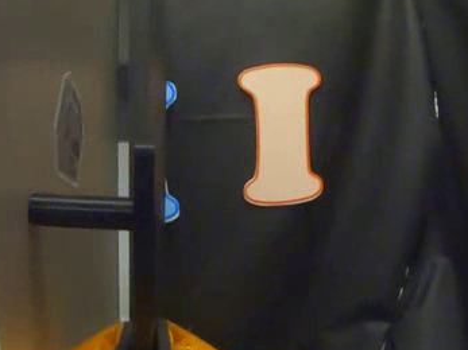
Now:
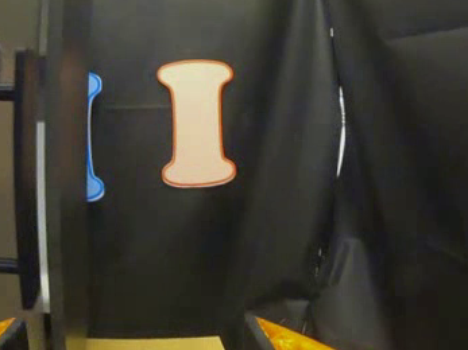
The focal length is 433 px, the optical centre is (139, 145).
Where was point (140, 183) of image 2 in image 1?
[220, 201]
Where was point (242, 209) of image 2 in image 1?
[327, 227]
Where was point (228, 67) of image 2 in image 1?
[315, 72]
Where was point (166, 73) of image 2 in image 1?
[247, 78]
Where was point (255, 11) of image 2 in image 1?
[341, 8]
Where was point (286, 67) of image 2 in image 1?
[376, 72]
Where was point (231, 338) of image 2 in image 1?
out of view
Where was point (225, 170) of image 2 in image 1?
[312, 186]
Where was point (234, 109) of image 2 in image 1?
[321, 119]
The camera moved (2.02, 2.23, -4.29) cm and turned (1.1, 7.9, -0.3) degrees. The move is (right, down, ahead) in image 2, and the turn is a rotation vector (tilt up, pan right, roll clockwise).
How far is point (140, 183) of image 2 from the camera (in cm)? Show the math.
In image 1: (220, 201)
Lens distortion: too large to triangulate
Depth by eye ≈ 46.4 cm
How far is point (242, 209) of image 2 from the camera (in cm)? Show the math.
In image 1: (327, 227)
Lens distortion: too large to triangulate
Depth by eye ≈ 47.4 cm
